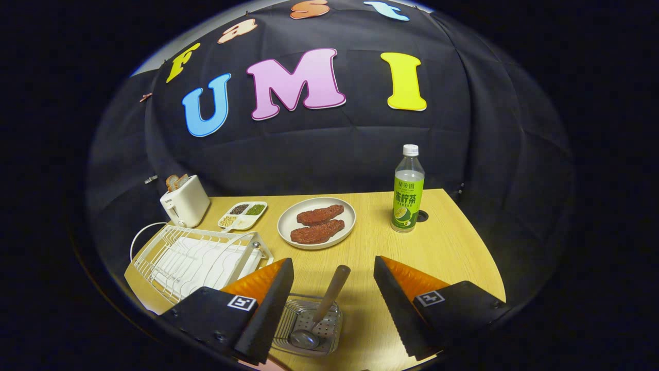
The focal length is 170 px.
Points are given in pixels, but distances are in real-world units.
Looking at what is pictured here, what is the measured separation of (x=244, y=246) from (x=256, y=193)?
0.365 metres

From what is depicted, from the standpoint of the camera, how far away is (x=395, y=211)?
33.6 centimetres

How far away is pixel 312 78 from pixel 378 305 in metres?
0.711

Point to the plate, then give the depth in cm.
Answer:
(287, 223), 41.5 cm

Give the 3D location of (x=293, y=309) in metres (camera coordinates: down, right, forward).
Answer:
(0.196, -0.058, 0.184)

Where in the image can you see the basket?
(309,324)

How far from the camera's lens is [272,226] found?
429 mm

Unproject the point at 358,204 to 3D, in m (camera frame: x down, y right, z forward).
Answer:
(0.040, 0.069, 0.467)

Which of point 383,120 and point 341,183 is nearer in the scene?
point 383,120

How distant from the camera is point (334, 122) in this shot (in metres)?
0.528

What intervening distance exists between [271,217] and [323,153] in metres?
0.305

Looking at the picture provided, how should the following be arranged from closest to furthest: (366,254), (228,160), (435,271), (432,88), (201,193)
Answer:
(435,271) < (366,254) < (432,88) < (201,193) < (228,160)

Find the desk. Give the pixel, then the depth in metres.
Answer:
(437, 247), 0.281 metres

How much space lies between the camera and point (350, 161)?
59.5cm

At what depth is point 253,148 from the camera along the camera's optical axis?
22.66 inches

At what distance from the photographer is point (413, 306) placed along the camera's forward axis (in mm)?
62

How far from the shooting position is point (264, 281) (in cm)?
9.5

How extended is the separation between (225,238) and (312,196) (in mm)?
312

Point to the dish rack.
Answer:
(195,257)

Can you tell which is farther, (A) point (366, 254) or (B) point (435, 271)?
(A) point (366, 254)

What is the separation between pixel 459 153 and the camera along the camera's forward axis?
56.1 centimetres
